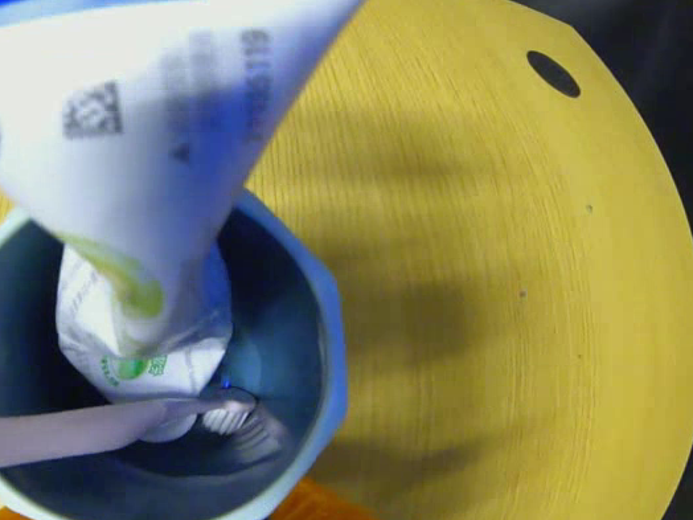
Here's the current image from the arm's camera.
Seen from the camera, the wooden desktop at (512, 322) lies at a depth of 21.5 cm.
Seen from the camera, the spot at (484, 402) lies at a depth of 19.7 cm.
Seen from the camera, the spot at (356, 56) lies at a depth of 25.7 cm.
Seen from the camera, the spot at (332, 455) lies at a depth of 16.8 cm.
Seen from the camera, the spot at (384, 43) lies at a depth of 27.1 cm.
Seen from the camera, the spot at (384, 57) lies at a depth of 26.3 cm.
